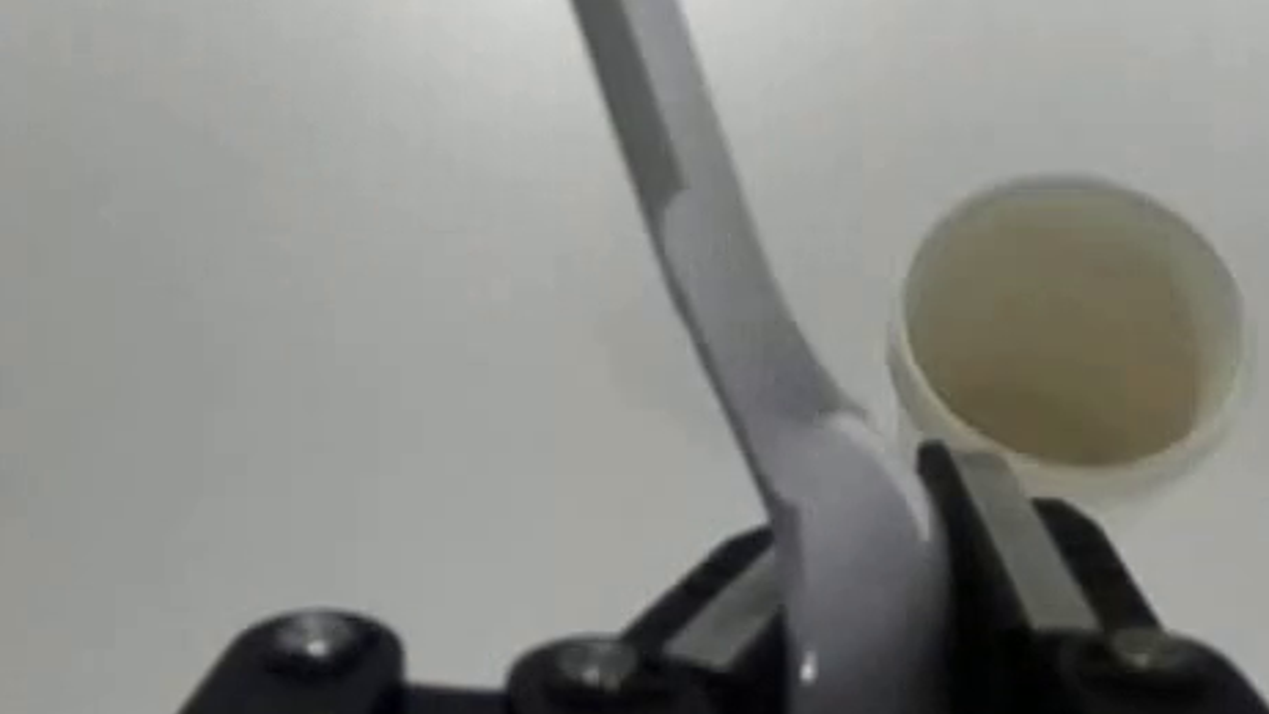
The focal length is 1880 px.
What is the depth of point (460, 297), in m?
0.55
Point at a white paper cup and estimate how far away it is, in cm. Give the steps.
Position in the image: (1072, 339)
Edges: (914, 256), (1229, 413)
Size in the image = sqrt((1229 - 914)^2 + (413 - 256)^2) = 352 px
Actual size ≈ 7.7 cm
Distance from the camera = focal length * actual size / size in the image = 1880 * 7.7 / 352 = 41.1 cm
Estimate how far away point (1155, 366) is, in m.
0.44
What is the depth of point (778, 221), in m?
0.55
